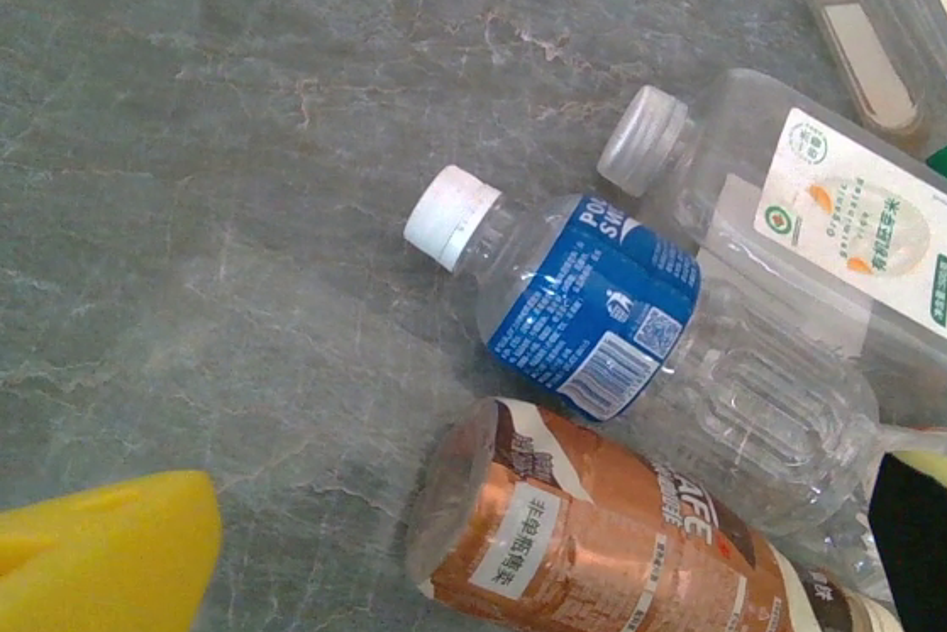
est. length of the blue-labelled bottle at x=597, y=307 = 16 cm
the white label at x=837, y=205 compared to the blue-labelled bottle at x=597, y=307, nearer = the blue-labelled bottle
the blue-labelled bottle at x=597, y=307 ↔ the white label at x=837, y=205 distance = 11 cm
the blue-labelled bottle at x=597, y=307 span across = 6 cm
